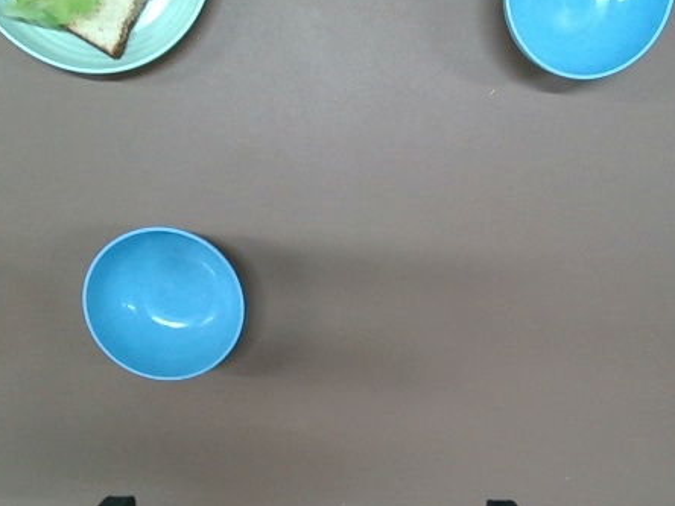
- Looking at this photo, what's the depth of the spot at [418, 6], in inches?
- Its depth is about 20.1 inches.
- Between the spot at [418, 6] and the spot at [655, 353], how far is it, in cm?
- Close to 40.1 centimeters.
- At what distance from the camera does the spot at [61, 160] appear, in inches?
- About 20.8 inches from the camera.
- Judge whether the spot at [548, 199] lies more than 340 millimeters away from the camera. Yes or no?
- yes
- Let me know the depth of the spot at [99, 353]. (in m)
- Around 0.561 meters.
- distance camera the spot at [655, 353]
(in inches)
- 22.6 inches, roughly.
